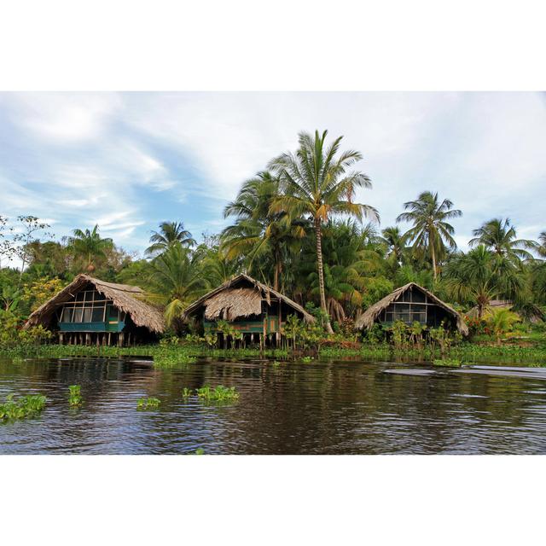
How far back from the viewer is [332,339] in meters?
21.3

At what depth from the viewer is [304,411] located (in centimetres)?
715

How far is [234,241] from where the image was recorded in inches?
936

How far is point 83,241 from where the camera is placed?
32.6 m

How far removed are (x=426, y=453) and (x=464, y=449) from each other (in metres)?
0.47

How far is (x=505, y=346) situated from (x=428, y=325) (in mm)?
3273

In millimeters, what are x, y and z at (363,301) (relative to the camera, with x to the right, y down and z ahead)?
(4447, 1399, 25047)

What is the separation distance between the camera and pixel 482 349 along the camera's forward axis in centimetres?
2030

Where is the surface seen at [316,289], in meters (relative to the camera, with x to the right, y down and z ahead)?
(2.08, 0.79, 24.23)

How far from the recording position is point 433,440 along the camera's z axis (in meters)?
5.50

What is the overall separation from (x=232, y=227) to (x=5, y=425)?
19.1 metres

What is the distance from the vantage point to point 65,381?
1073cm

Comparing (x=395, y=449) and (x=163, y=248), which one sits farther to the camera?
(x=163, y=248)

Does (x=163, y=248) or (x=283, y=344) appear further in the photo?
(x=163, y=248)

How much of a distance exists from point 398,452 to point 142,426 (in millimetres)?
2981

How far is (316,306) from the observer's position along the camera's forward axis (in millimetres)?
26328

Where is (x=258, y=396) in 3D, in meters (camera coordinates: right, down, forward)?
(-0.24, 2.06, 8.55)

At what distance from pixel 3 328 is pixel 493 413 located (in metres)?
20.4

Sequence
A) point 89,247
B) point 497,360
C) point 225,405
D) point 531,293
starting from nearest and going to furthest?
point 225,405
point 497,360
point 531,293
point 89,247

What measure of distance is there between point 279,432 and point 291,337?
14553 millimetres

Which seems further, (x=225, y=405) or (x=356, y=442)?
(x=225, y=405)

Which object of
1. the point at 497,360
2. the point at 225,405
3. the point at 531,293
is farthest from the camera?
the point at 531,293

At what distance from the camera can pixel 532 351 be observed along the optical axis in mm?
19734
